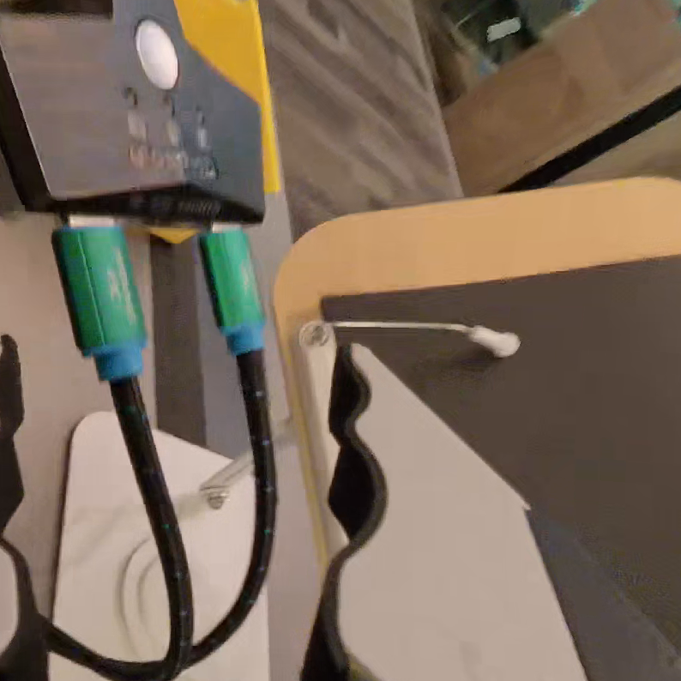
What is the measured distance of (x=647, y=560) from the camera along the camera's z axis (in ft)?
1.03

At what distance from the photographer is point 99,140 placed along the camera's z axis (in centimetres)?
14.0

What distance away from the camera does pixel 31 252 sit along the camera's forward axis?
0.43 m

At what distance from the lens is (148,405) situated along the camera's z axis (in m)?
0.46

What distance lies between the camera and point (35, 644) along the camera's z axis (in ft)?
0.23

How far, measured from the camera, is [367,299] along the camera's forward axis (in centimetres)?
35.3

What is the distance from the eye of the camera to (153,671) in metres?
0.18

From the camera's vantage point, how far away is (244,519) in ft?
1.59
